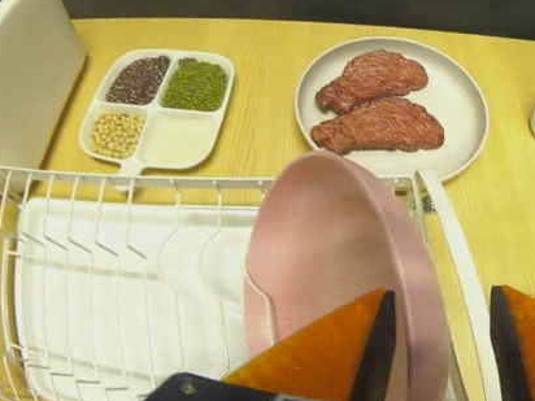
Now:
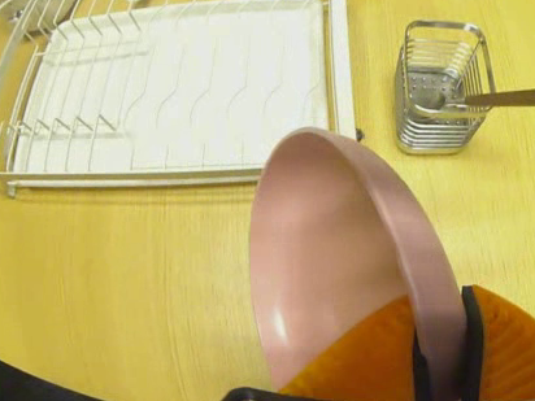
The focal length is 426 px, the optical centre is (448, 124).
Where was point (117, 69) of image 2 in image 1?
[125, 294]
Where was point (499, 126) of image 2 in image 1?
out of view
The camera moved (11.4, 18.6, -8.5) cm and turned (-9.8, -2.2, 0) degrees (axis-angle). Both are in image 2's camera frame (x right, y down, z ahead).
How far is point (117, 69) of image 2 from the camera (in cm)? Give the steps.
In image 1: (125, 294)
Lens distortion: too large to triangulate
Depth by eye ≈ 36.7 cm
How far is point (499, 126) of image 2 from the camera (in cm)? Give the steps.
In image 1: out of view, so can't triangulate
Depth by eye ≈ 43.6 cm
